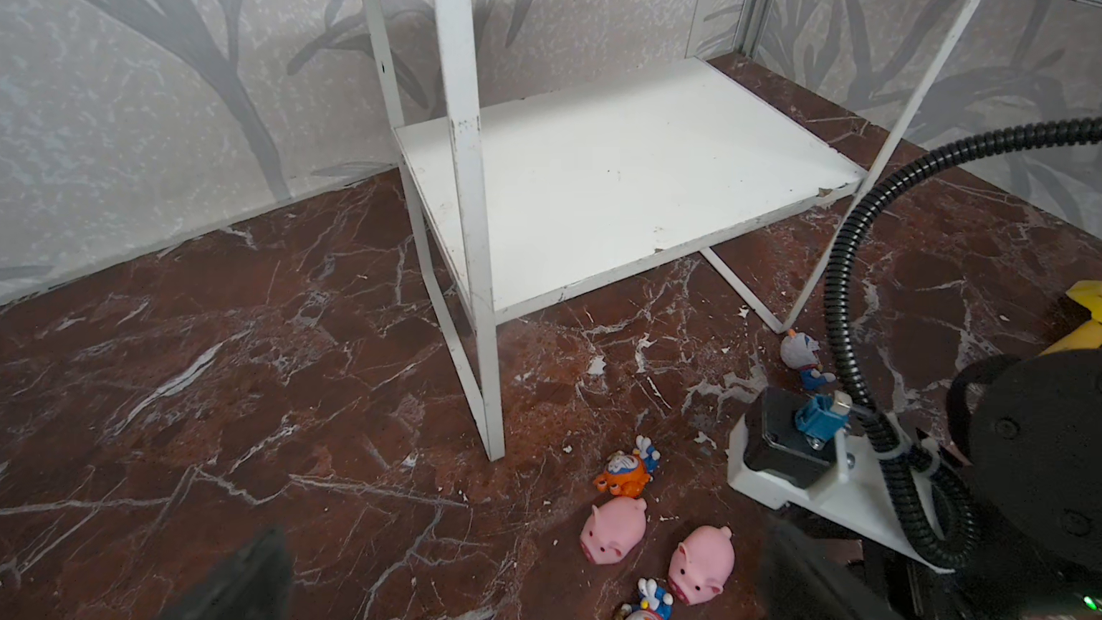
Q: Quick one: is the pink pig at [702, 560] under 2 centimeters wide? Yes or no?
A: No.
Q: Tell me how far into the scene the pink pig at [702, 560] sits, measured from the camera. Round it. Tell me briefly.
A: That's 31 centimeters.
